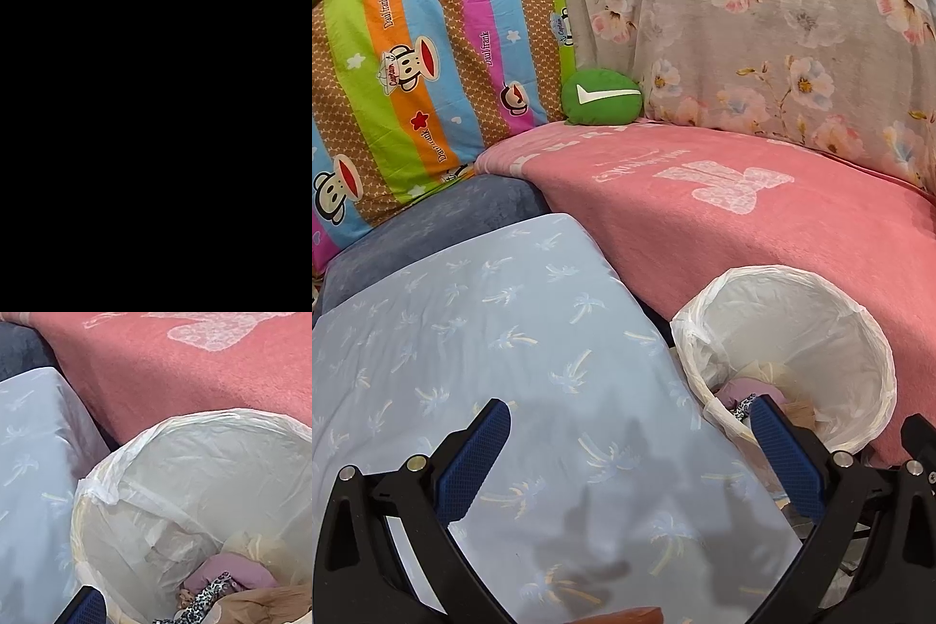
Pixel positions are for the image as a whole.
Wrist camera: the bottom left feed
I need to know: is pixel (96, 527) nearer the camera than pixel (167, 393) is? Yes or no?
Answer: yes
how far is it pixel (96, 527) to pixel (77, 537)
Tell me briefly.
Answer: Roughly 1.2 inches.
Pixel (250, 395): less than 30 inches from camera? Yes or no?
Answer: yes
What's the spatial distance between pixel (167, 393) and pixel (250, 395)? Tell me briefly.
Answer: Roughly 5.5 inches.
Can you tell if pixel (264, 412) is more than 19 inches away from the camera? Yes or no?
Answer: no
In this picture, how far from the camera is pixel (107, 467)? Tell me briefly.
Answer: 13.5 inches.
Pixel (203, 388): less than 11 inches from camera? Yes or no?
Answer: no
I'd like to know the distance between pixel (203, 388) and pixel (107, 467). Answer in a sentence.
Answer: That's roughly 6.0 inches.
